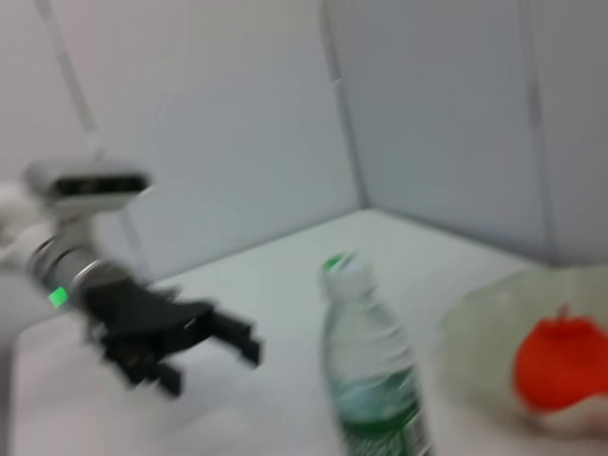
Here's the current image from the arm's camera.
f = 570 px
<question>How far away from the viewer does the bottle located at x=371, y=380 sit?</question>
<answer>350 mm</answer>
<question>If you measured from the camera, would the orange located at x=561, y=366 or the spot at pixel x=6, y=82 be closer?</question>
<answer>the orange located at x=561, y=366</answer>
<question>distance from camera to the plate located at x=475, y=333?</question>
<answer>495 mm</answer>
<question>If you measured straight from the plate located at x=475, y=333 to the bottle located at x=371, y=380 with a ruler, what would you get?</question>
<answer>179 mm</answer>
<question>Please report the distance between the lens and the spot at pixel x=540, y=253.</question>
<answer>724 mm</answer>
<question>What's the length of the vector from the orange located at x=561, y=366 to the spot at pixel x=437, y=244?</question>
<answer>404 mm</answer>
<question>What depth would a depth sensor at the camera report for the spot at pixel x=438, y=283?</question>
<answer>686 mm</answer>
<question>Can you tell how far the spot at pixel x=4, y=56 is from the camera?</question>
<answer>749 mm</answer>
